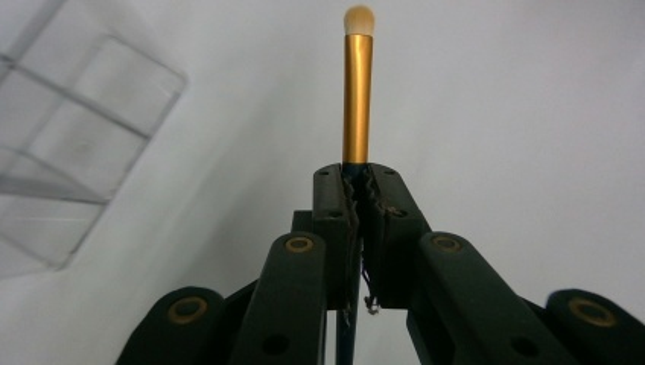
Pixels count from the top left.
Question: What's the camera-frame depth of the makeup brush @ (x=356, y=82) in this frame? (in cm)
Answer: 8.5 centimeters.

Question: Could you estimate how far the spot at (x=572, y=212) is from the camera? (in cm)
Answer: About 18.3 centimeters from the camera.

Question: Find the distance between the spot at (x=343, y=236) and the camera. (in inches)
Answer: Its depth is about 2.8 inches.

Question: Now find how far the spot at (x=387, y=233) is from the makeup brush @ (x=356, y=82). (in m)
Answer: Around 0.039 meters.

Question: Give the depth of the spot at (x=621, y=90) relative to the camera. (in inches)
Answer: It's about 7.6 inches away.

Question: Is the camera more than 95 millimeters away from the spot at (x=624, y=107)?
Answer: yes

